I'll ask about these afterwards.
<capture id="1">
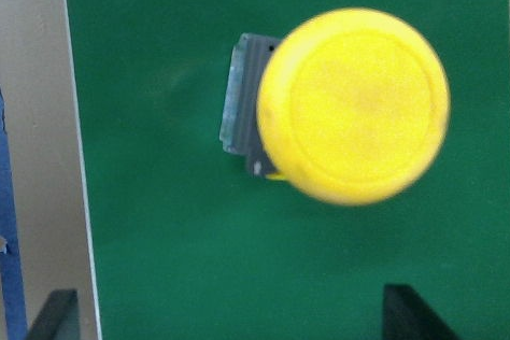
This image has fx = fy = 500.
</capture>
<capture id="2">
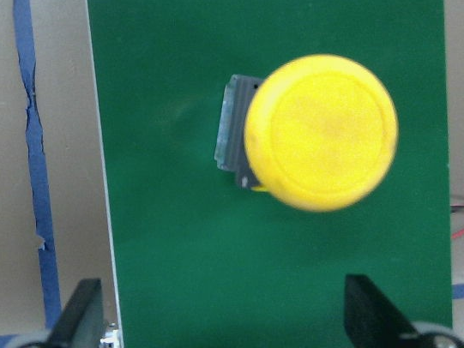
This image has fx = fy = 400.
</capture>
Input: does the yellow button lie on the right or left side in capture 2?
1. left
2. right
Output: 2.
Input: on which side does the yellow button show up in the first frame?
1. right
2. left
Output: 1.
